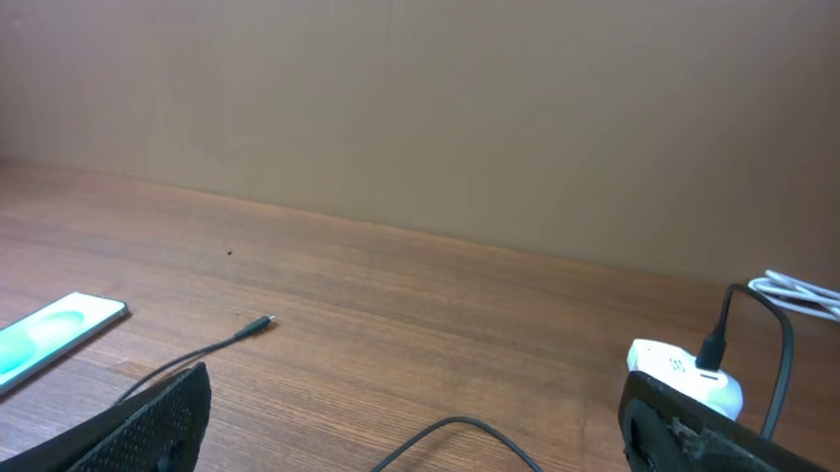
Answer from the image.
1. how far left or right do the fingers have to go to be in line with the phone at [45, 334]
I need it in millimeters. Reply in plain English.
The left/right gap between the gripper fingers and the phone at [45, 334] measures 327 millimeters left.
